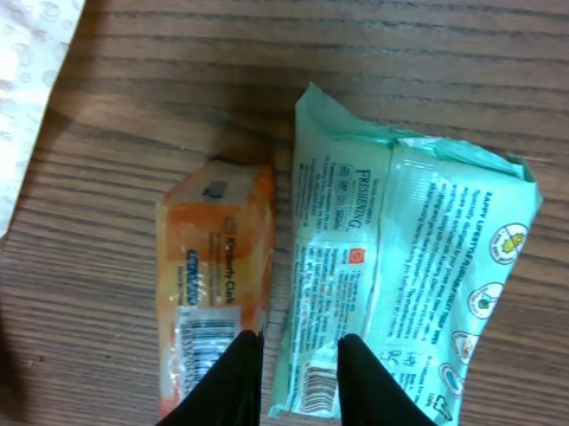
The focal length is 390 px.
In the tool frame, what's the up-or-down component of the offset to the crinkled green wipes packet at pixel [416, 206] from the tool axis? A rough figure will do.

up: 1 inch

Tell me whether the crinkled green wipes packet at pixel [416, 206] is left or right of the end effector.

right

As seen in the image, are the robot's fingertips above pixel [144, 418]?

yes

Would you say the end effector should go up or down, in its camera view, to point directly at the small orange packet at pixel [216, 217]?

up

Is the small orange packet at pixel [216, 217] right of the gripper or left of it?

left

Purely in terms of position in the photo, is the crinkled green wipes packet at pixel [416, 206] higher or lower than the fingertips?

higher

